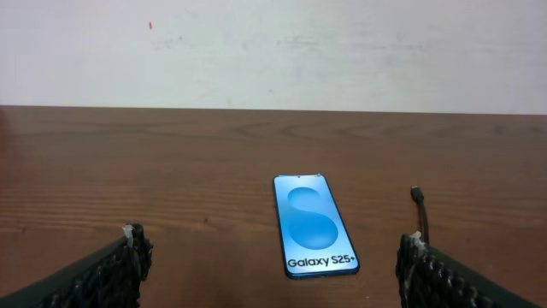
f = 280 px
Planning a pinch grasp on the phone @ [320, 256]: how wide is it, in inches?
The estimated width of the phone @ [320, 256] is 2.9 in.

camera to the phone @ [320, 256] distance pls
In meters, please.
The camera is separated from the phone @ [320, 256] by 0.281 m.

